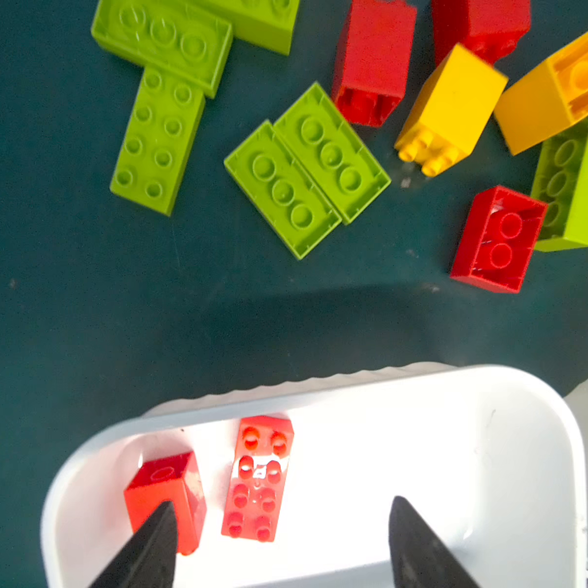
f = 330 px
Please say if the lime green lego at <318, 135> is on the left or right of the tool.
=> right
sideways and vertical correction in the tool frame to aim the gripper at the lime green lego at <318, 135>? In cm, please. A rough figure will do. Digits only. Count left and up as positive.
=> (-2, 9)
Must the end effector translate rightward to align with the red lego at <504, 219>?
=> yes
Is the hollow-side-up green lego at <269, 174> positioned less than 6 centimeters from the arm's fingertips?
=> no
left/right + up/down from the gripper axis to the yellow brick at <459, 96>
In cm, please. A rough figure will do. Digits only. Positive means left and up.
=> (-9, 11)
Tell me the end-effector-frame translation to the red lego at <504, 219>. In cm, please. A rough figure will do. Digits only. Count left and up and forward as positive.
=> (-13, 5, 12)
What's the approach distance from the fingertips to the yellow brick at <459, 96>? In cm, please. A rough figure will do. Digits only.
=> 13
